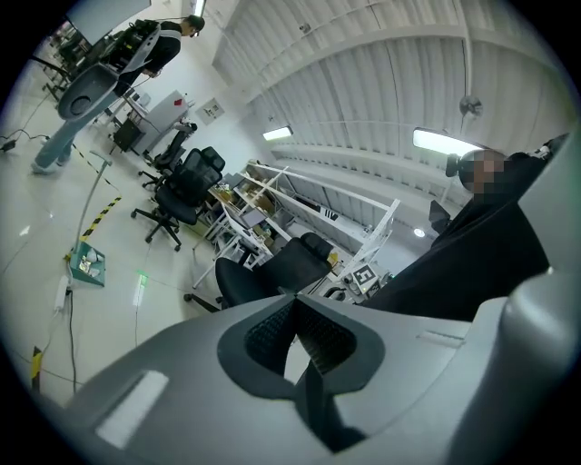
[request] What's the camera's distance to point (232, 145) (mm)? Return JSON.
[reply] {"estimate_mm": 3349}
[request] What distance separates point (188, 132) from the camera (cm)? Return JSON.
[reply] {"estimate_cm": 160.7}
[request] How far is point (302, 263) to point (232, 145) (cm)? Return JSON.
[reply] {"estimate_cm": 385.6}
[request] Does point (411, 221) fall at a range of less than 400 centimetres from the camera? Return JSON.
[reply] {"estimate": true}
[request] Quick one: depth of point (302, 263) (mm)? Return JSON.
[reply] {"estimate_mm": 1252}
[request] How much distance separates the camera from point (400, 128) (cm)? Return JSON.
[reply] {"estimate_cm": 127.9}
